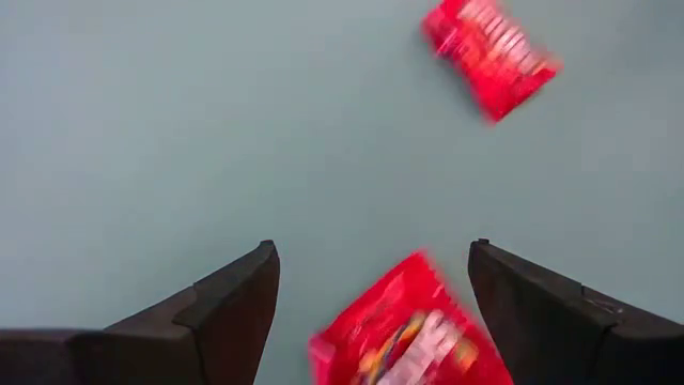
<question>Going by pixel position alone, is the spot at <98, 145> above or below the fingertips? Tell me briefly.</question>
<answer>In the picture, the spot at <98, 145> is above the fingertips.</answer>
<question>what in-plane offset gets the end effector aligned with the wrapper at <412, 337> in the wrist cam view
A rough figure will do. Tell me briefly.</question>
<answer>2 centimetres right and 5 centimetres down, roughly.</answer>
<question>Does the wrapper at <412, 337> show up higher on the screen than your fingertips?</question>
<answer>No.</answer>
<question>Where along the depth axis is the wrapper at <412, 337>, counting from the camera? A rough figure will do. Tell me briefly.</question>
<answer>Maybe 14 centimetres.</answer>
